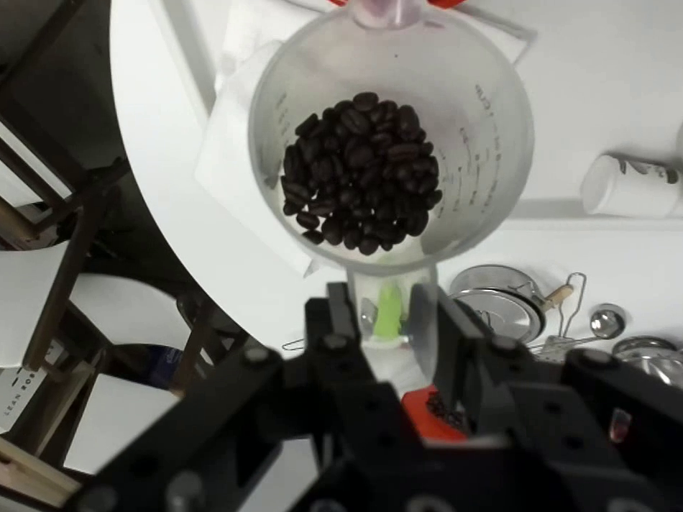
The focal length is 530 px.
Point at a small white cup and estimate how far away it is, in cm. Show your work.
Position in the image: (631, 188)
Edges: (635, 216), (639, 161)
Size in pixels = sqrt((639 - 635)**2 + (216 - 161)**2) = 55 px
Physical size ~ 4.2 cm
Distance = focal length * physical size / size in pixels = 530 * 4.2 / 55 = 40.5 cm
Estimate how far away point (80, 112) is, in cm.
168.9
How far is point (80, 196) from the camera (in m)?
1.17
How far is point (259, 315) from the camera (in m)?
0.75
